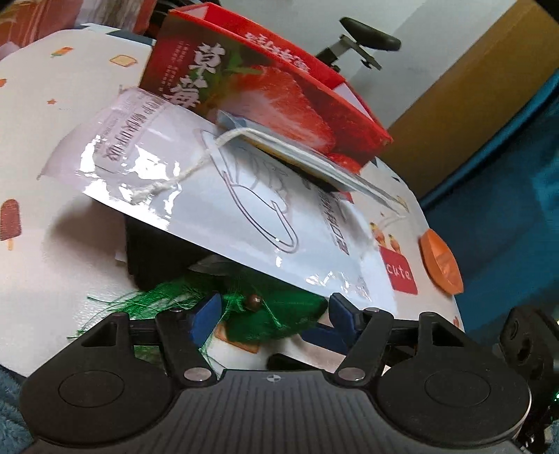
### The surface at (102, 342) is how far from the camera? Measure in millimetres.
about 73 mm

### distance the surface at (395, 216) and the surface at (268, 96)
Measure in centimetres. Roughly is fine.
about 33 cm

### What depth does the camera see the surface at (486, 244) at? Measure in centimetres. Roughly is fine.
about 64 cm

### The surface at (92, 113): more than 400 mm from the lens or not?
no

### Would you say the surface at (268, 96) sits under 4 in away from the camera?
no

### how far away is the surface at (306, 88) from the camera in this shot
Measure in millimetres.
about 224 mm

